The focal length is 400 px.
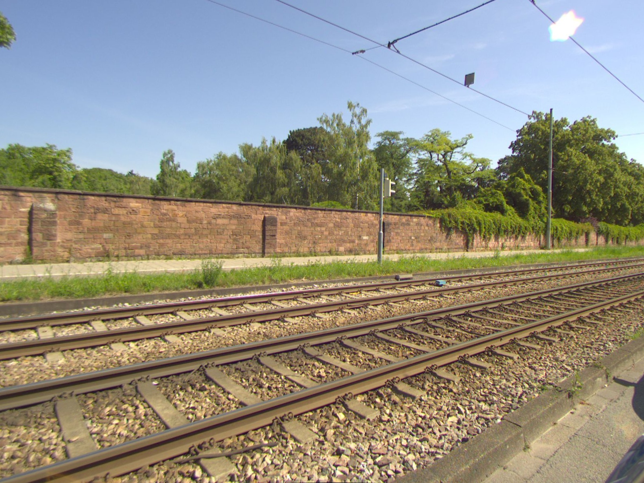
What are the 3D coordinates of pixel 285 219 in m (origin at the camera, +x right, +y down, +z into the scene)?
(-1.49, -0.89, 16.59)

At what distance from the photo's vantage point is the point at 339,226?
18427mm

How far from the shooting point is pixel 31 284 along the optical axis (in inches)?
287

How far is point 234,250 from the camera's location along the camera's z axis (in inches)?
599

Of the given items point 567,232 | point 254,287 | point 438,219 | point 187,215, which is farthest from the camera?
point 567,232

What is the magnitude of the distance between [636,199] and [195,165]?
7000 centimetres

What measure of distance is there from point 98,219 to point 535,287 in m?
13.0

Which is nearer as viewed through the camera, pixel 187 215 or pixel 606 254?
pixel 187 215

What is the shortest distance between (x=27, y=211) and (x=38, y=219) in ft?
1.13

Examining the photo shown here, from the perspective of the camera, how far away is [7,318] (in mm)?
6199

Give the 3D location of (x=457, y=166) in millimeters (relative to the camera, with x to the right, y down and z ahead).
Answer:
(16408, -8738, 47978)

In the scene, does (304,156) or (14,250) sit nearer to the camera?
(14,250)

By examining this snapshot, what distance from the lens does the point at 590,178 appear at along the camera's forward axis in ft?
144

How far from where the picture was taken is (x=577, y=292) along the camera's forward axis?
10547 mm

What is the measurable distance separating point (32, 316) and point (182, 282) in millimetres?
2643

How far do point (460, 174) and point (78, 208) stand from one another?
1589 inches

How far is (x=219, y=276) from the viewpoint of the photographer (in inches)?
348

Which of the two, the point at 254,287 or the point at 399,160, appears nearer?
the point at 254,287

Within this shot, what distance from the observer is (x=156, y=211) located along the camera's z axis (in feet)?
44.2

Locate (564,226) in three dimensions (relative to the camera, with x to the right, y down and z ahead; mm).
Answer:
(22140, -1356, 35868)

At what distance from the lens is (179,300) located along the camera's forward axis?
7892 millimetres

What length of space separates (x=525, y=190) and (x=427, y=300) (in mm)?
27176

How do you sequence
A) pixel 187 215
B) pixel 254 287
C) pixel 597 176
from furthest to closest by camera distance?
pixel 597 176 > pixel 187 215 > pixel 254 287
